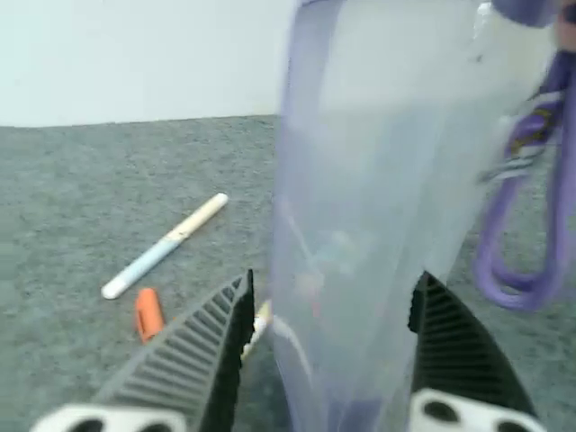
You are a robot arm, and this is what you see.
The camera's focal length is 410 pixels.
* **d_depth(point column 536, row 240, point column 548, row 342) (cm):** 8.9
* **camera-to-point column 545, row 417 distance (cm):** 27.0
* **camera depth of point column 263, row 264 (cm):** 33.7
